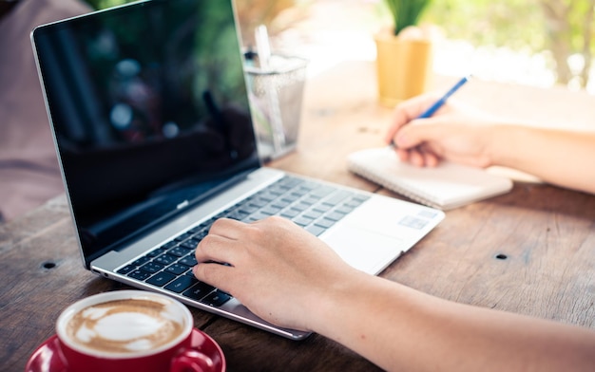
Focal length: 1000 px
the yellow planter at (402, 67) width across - 8.7 cm
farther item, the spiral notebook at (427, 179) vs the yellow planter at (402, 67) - The yellow planter
